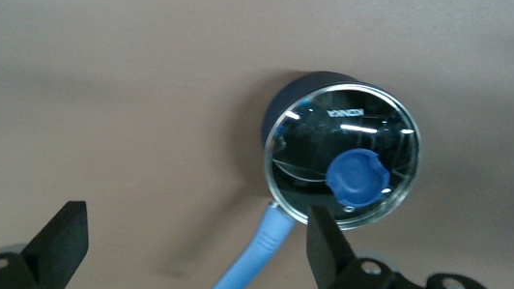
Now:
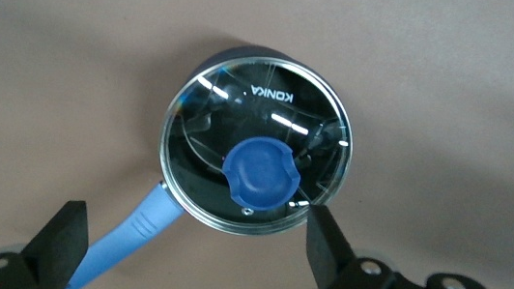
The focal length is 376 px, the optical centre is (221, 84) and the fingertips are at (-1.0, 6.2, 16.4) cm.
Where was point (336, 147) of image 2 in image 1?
[402, 135]
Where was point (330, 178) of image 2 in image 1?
[407, 164]
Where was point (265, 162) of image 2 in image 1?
[356, 168]
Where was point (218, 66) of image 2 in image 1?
[298, 102]
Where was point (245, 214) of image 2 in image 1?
[348, 211]
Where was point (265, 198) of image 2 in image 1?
[365, 195]
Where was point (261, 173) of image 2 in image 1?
[355, 177]
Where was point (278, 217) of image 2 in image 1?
[374, 207]
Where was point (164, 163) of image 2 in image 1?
[273, 188]
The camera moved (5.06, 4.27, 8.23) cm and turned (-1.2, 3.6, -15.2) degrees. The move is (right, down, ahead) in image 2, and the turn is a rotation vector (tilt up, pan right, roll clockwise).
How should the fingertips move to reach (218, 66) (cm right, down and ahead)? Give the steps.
Match in image 1: (298, 102)
Lens distortion: small
Without the rotation = (298, 102) rotated by (1.2, -3.6, 15.2) degrees = (268, 110)
Disparity in x = 268 - 218 = 50 px
Pixels from centre = 268 - 221 = 47 px
Depth = (focal length · move right - pixels from centre · move ahead) / disparity = (376 · 5.06 - 47 · 8.23) / 50 = (1902.56 - 386.81) / 50 = 1515.75 / 50 = 30.3 cm
Right of the camera = (x - centre x) · depth / focal length = (218 - 221) · 30.3 / 376 = -0.2 cm
Down from the camera = (y - centre y) · depth / focal length = (66 - 84) · 30.3 / 376 = -1.5 cm
Offset = (right, down, depth) - fingertips = (-0.2, -1.5, 30.3) - (-1.0, 6.2, 16.4) = (0.8, -7.7, 13.9) cm
Would the fingertips close on that exact spot? no
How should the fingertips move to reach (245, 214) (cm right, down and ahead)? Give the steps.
Match in image 1: (348, 211)
Lens distortion: small
Without the rotation = (348, 211) rotated by (1.2, -3.6, 15.2) degrees = (286, 225)
Disparity in x = 286 - 245 = 41 px
Pixels from centre = 286 - 221 = 65 px
Depth = (focal length · move right - pixels from centre · move ahead) / disparity = (376 · 5.06 - 65 · 8.23) / 41 = (1902.56 - 534.95) / 41 = 1367.61 / 41 = 33.4 cm
Right of the camera = (x - centre x) · depth / focal length = (245 - 221) · 33.4 / 376 = 2.1 cm
Down from the camera = (y - centre y) · depth / focal length = (214 - 84) · 33.4 / 376 = 11.5 cm
Offset = (right, down, depth) - fingertips = (2.1, 11.5, 33.4) - (-1.0, 6.2, 16.4) = (3.1, 5.3, 17.0) cm
Would the fingertips close on that exact spot? no
